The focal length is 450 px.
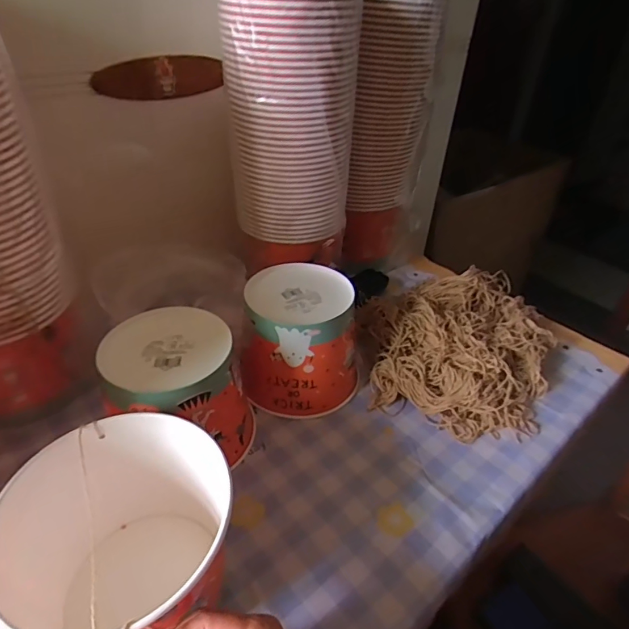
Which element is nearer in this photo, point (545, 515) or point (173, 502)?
point (173, 502)

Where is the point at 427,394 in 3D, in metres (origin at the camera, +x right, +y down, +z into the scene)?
(0.141, 0.100, 0.559)

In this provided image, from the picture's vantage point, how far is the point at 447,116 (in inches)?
40.58

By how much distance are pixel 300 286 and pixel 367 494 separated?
0.831 ft

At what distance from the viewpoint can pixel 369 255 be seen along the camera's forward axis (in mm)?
786

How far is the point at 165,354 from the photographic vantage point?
45.6cm

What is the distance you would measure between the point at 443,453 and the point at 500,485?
0.067 metres

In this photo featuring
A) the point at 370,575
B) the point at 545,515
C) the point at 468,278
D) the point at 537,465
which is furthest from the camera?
the point at 545,515

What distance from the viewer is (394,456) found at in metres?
0.516

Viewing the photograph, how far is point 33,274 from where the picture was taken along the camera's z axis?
0.442 m

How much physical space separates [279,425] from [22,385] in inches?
11.48

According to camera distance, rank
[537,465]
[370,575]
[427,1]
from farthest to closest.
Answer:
1. [427,1]
2. [537,465]
3. [370,575]

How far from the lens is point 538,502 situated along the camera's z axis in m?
0.887

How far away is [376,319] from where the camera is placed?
0.639 m

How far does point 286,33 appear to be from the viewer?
483mm

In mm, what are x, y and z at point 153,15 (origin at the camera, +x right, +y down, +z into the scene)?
(-314, -584, 875)

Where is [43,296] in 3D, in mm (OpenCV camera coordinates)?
(-279, -18, 461)

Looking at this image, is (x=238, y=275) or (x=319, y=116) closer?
(x=319, y=116)

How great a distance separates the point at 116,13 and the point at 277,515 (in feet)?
3.217

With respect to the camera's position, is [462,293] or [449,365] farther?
[462,293]

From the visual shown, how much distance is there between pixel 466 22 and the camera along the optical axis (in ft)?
3.056

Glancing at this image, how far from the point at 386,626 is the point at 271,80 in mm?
559

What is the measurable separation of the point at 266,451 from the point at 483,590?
1.293 feet
